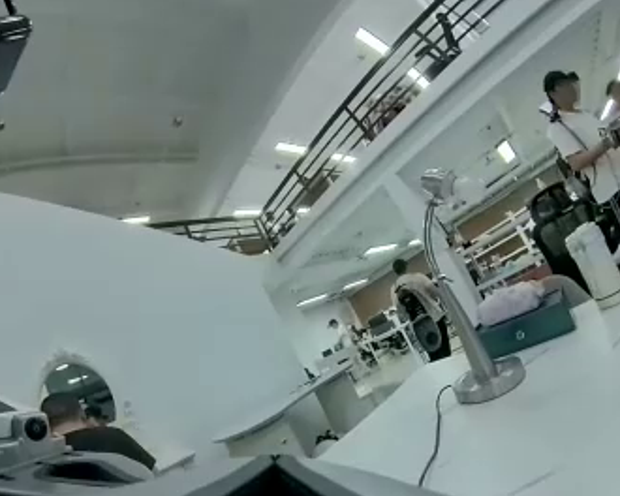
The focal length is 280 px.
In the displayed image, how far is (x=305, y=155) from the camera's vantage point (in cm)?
465.5

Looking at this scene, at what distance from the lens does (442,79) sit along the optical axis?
2.83 metres

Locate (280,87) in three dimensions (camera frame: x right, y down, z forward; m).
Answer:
(-0.442, -2.732, 4.724)

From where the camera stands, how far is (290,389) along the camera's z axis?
212.7cm

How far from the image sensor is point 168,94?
15.528 ft

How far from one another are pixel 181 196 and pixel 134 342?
20.613 feet

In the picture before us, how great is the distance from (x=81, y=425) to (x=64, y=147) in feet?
18.58

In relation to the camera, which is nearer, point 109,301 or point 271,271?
point 109,301

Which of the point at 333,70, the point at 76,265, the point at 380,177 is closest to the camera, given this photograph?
the point at 76,265

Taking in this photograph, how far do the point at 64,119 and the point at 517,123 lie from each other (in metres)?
7.02

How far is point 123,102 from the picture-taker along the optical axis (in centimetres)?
438.2

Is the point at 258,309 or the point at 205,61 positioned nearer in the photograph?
the point at 258,309

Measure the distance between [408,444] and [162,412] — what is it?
1.69 metres

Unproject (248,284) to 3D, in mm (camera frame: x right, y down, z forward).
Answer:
(-549, 320, 2513)

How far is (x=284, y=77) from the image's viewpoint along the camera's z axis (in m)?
4.61

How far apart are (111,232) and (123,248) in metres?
0.18

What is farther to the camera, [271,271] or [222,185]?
[222,185]

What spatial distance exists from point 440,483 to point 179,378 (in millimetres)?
1853

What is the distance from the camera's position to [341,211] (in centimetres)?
403.9

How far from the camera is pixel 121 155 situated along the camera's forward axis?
5186 mm

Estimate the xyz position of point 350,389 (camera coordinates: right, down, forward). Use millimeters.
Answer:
(307, 996, 1853)

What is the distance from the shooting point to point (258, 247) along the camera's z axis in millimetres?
5614

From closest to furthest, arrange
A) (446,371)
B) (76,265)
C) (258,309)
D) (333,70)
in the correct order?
(446,371)
(76,265)
(258,309)
(333,70)
